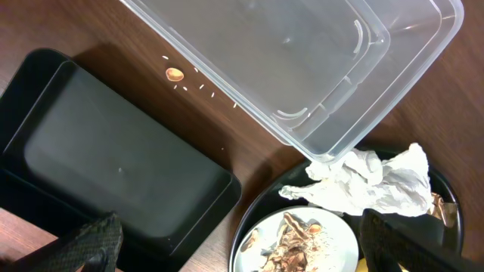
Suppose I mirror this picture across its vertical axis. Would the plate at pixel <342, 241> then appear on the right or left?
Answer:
Left
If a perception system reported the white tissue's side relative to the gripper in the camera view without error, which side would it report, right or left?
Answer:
Right
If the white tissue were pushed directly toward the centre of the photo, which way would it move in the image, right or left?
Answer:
Left
